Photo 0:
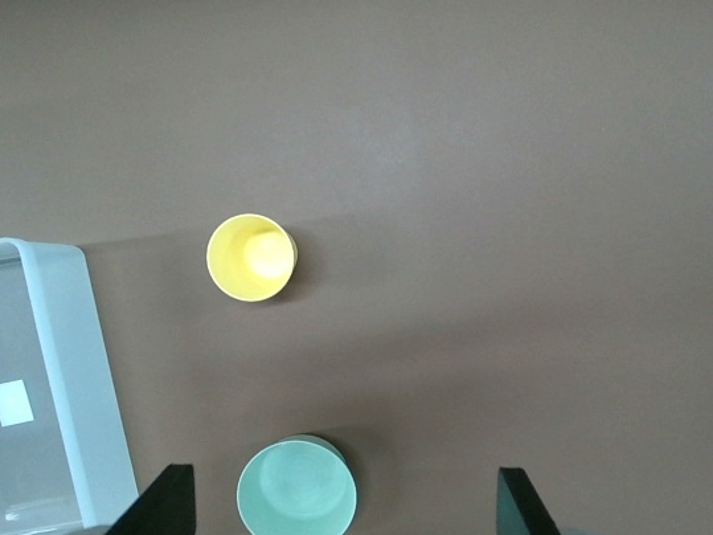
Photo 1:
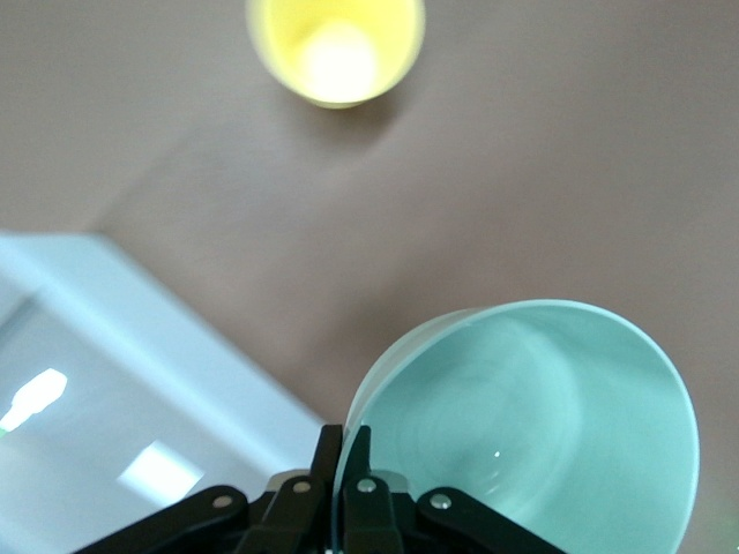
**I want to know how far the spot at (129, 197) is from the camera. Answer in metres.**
around 0.284 meters

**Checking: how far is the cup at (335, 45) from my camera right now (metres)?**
around 0.272 meters

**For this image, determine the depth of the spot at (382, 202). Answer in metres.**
around 0.302 meters

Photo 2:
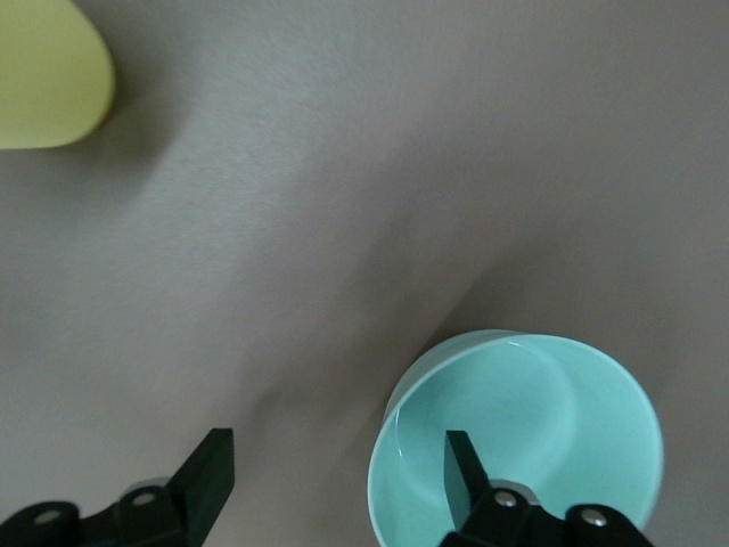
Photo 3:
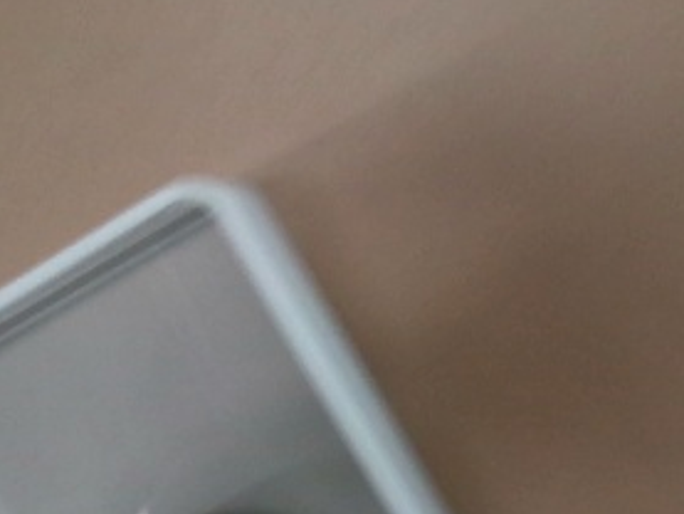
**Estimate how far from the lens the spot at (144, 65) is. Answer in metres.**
around 0.371 meters

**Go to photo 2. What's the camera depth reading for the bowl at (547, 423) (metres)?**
around 0.207 meters

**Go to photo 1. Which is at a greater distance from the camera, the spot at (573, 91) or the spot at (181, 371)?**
the spot at (573, 91)

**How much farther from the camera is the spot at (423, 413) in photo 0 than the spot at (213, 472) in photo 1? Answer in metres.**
0.213 meters

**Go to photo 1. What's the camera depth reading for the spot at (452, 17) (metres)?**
around 0.280 meters

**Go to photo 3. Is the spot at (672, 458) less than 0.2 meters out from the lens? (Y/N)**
N

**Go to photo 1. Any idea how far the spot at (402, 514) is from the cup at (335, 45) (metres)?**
around 0.260 meters

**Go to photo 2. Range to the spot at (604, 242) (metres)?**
around 0.196 meters

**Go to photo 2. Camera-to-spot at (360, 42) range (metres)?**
around 0.172 meters

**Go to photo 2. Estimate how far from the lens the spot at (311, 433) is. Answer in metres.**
around 0.203 meters

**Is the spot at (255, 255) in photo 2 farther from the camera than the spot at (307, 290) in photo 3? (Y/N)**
N

